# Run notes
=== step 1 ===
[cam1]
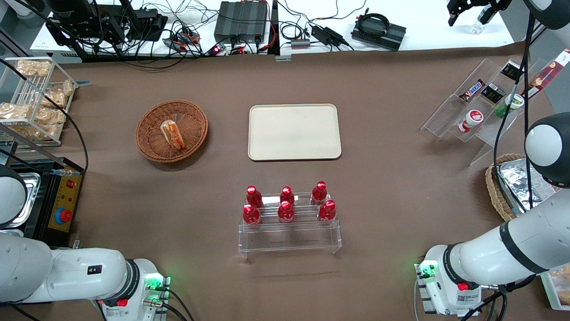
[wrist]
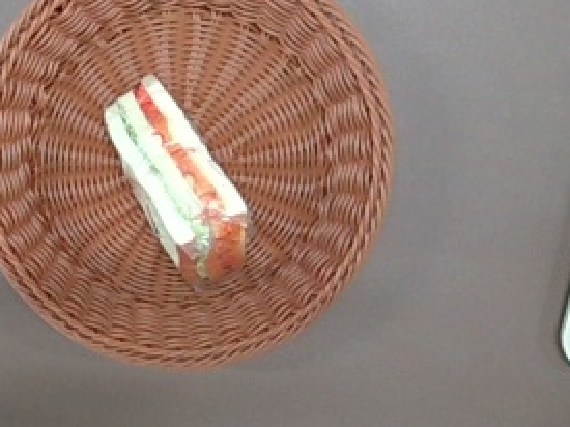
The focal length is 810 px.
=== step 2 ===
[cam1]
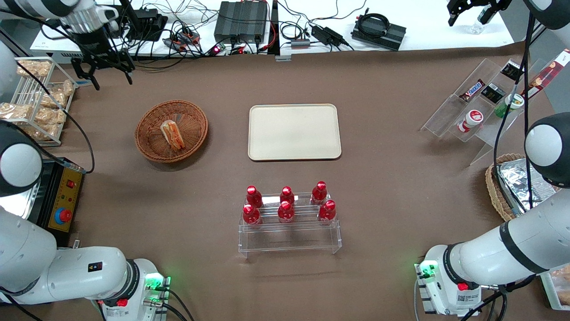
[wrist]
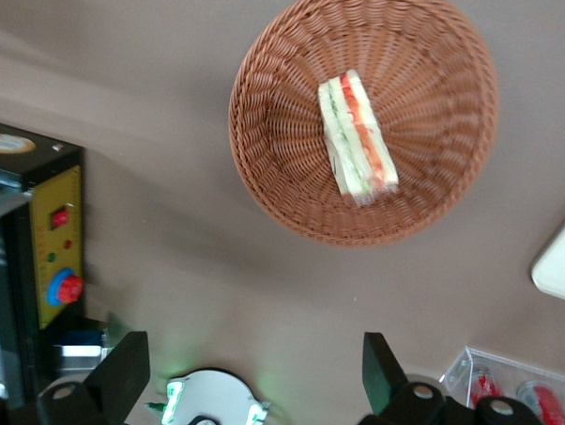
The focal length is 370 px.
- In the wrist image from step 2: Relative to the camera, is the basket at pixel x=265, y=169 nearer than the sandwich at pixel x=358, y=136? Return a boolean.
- False
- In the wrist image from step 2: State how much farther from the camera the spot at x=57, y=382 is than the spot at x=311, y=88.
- 18.0 centimetres
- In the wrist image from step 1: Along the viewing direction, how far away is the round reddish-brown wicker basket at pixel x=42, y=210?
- 58.8 centimetres
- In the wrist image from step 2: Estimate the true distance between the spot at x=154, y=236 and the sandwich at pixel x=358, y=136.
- 35.5 centimetres
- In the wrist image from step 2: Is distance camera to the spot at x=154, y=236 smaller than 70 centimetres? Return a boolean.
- True
